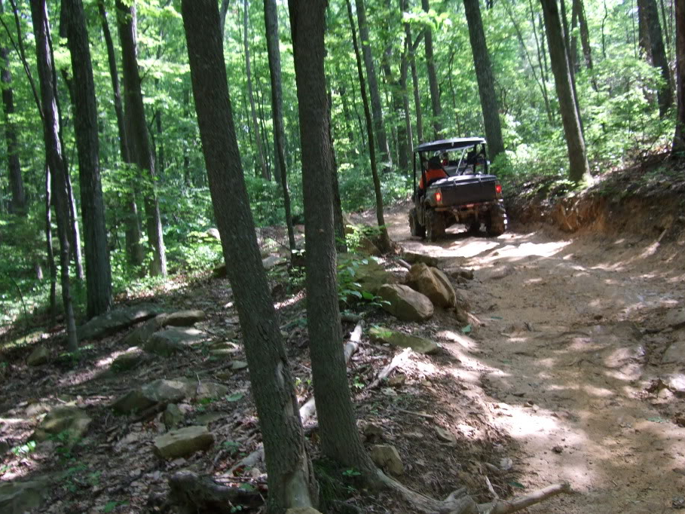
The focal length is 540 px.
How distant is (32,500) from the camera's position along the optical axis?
4036mm

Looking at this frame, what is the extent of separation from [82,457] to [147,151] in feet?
30.0

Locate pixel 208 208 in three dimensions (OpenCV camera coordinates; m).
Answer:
(-3.62, -1.31, 14.60)

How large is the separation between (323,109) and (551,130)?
16.6 metres

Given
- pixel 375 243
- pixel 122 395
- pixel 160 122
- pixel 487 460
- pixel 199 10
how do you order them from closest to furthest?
1. pixel 199 10
2. pixel 487 460
3. pixel 122 395
4. pixel 375 243
5. pixel 160 122

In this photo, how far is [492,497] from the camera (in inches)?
146

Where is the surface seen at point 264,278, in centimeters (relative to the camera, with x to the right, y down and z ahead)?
(-41, 11, 285)

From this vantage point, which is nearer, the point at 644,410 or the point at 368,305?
the point at 644,410

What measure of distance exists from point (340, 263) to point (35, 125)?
10200 mm

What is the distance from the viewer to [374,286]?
7.01 metres

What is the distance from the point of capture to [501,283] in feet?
29.7

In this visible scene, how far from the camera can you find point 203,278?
11960mm

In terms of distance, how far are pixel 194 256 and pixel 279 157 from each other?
4620 mm

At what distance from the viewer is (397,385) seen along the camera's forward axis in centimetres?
495

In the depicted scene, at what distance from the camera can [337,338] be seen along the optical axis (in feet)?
10.9

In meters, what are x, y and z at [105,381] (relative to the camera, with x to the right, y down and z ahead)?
(-3.03, 1.59, 6.92)

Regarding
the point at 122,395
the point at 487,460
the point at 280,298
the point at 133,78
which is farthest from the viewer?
the point at 133,78

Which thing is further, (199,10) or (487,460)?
(487,460)

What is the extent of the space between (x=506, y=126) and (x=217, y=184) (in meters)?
21.5

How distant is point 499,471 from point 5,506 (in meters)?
3.64

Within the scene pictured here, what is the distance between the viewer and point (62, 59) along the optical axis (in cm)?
1218

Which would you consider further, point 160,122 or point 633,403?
point 160,122

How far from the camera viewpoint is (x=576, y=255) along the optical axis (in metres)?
10.1
